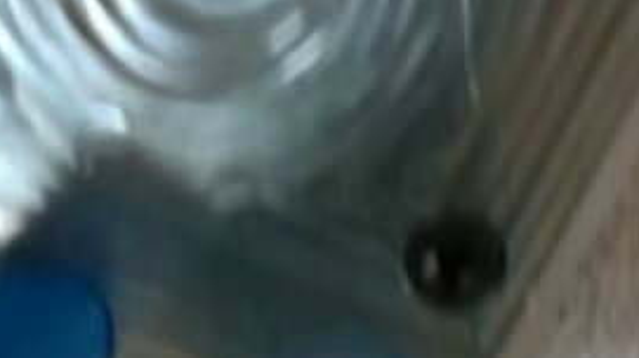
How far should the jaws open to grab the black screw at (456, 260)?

about 1.0 centimeters

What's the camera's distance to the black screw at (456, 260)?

about 14.7 centimeters

